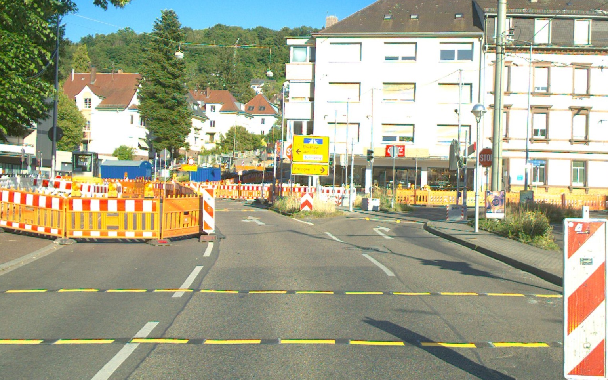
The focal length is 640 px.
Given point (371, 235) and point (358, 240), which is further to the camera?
point (371, 235)

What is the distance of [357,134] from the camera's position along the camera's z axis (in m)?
49.3

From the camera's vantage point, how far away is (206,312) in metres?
7.48

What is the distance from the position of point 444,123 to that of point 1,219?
1400 inches

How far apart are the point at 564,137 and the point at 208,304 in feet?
145

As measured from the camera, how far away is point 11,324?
695 cm

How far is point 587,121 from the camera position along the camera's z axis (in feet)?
154

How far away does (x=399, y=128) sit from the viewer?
1914 inches

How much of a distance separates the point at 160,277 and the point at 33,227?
23.0 ft

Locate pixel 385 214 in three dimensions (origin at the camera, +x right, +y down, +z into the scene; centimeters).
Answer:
(373, 108, 2918)

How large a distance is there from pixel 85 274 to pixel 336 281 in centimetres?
406

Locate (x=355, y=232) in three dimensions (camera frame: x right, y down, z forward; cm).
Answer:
(160, 125, 1980)

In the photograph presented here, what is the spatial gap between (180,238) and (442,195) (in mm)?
27797

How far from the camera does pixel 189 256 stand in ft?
42.2

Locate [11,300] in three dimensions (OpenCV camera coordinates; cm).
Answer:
(-371, 134, 832)

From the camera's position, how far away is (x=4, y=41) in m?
16.7

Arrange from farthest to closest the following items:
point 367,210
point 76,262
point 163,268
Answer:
point 367,210 > point 76,262 > point 163,268

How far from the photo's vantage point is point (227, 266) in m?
11.4

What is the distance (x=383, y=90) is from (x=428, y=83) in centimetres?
346

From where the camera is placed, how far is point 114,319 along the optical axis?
713 centimetres

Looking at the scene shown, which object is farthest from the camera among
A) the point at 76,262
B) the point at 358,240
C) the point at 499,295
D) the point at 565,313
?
the point at 358,240

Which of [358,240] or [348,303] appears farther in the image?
[358,240]

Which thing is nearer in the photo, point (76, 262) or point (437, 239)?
point (76, 262)
